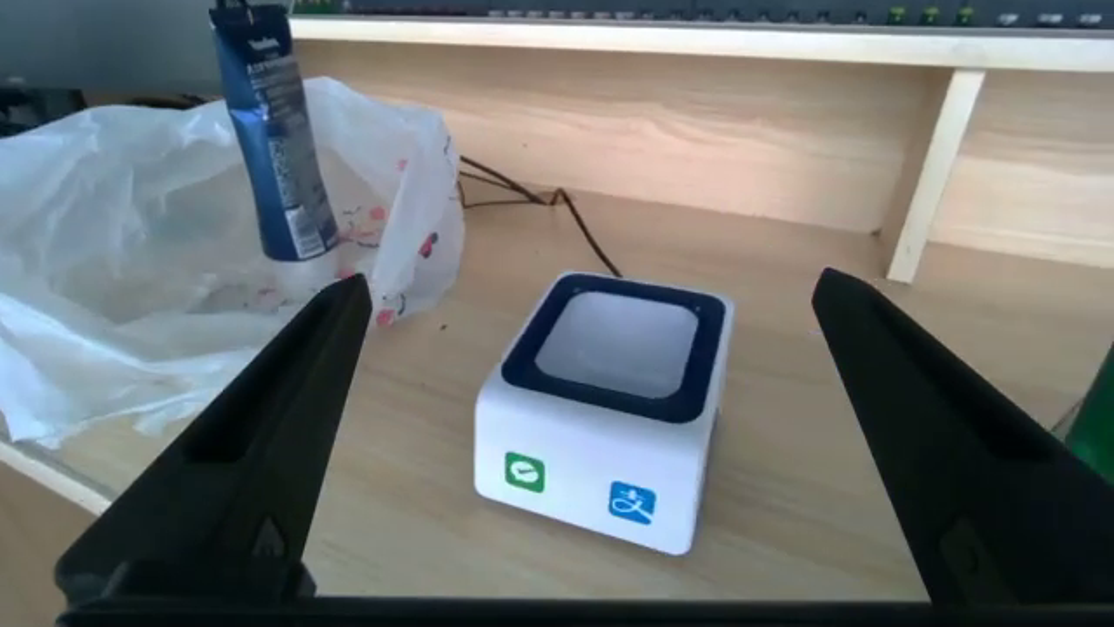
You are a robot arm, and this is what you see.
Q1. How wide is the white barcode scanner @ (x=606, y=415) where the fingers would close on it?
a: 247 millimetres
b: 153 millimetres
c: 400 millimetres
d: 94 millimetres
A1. d

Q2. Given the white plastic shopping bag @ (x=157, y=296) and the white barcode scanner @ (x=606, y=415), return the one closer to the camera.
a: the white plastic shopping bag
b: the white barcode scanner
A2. b

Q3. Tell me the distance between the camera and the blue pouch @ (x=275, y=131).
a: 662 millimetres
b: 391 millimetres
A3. b

